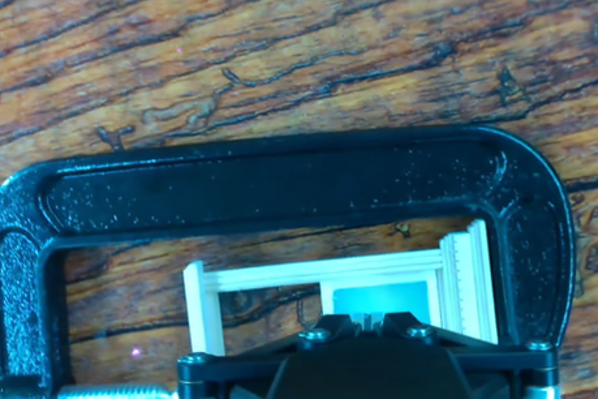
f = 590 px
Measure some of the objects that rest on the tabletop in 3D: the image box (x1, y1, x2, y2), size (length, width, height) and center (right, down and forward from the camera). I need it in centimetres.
- white plastic frame: [184, 220, 498, 356], [14.3, 5.3, 2.4], [2.1, 4.3, 29.0] cm

